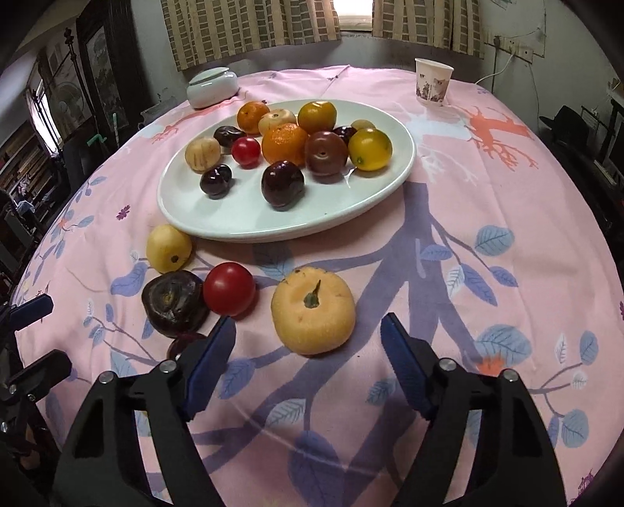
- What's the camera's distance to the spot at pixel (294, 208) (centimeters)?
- Approximately 18.9 centimeters.
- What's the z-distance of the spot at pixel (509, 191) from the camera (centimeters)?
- Approximately 17.4 centimeters.
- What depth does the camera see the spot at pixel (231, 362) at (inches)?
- Approximately 4.9 inches.
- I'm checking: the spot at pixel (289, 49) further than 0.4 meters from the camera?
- Yep.
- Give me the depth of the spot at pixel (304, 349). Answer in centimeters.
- Approximately 11.3 centimeters.
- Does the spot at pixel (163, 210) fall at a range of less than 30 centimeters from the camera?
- Yep.
